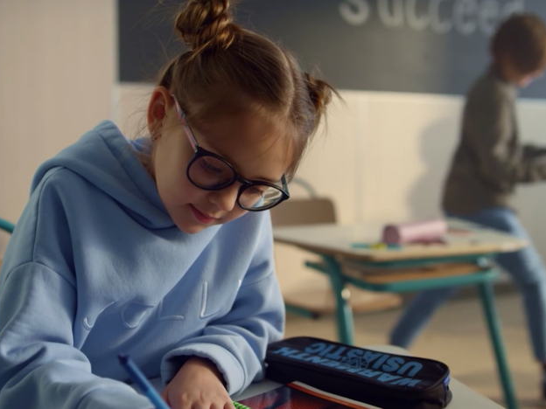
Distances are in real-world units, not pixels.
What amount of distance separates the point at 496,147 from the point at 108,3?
4.98 ft

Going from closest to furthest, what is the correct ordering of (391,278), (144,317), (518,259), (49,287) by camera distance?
(49,287) → (144,317) → (391,278) → (518,259)

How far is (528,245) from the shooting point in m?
2.22

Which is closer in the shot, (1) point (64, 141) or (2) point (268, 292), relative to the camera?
(2) point (268, 292)

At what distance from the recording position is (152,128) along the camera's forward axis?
804mm

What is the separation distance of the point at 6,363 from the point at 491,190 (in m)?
2.22

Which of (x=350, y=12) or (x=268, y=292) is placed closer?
(x=268, y=292)

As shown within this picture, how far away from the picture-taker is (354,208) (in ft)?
11.6

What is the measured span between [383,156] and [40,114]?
2004 mm

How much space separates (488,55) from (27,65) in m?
2.79

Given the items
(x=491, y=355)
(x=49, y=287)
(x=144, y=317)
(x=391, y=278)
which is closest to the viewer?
(x=49, y=287)

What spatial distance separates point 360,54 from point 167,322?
113 inches

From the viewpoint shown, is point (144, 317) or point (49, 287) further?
point (144, 317)

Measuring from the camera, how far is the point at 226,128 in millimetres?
713

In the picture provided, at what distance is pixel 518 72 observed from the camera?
2524 millimetres

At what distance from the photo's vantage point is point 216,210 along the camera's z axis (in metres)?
0.74

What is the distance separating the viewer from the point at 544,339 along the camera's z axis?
2.40m

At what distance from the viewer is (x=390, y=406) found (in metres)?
0.69

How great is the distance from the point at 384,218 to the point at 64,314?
3056mm

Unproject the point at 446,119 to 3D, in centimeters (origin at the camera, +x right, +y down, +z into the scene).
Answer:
(101, -50, 380)

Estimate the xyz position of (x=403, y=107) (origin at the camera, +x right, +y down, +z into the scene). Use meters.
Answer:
(0.73, -0.54, 3.63)

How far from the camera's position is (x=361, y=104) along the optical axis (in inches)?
137

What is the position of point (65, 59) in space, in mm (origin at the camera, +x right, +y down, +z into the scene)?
(-683, -476, 2164)
